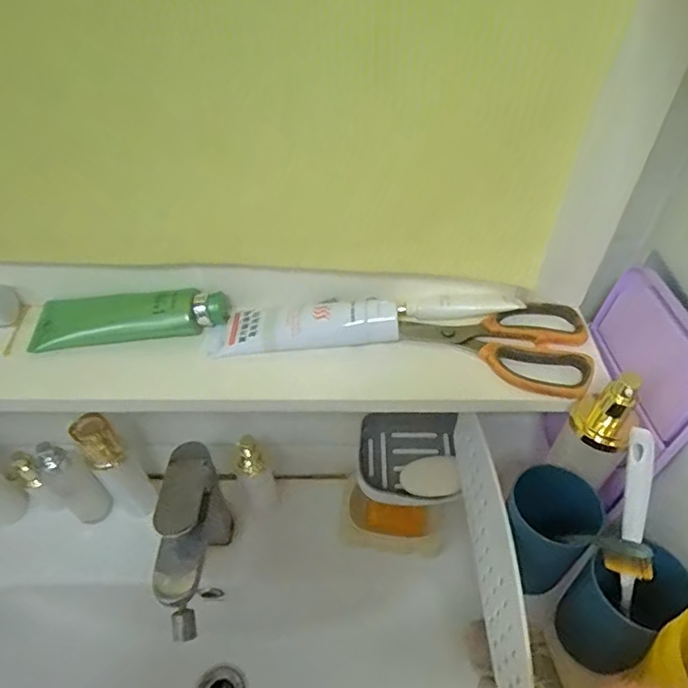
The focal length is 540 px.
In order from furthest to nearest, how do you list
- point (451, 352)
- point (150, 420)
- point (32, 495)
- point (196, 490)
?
point (32, 495) → point (150, 420) → point (196, 490) → point (451, 352)

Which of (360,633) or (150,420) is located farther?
(360,633)

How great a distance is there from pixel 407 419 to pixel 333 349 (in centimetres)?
20.0

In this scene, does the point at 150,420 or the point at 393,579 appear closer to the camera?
the point at 150,420

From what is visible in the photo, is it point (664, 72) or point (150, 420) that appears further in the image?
point (150, 420)

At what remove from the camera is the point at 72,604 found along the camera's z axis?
642mm

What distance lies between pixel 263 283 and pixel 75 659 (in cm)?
53.9

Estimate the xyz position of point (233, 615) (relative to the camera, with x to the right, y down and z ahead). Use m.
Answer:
(-0.146, 0.360, 0.697)

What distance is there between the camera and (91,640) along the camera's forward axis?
25.46 inches

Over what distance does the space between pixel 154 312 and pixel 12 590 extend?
0.437m

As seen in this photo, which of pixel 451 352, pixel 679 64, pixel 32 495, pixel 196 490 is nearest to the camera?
pixel 679 64

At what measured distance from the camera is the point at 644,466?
0.337m

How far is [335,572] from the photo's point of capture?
2.356 feet

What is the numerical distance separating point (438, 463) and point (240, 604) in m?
0.344

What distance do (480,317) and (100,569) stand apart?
0.552m

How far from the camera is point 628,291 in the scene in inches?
16.76

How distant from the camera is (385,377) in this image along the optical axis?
0.426 m

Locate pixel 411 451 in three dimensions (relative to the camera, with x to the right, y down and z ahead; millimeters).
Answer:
(75, 120, 594)

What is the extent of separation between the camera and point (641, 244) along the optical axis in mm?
440

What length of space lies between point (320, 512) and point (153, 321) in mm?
382

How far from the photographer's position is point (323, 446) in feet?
2.234

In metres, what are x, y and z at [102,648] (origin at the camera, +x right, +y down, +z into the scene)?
(-0.298, 0.376, 0.651)

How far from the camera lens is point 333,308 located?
427mm
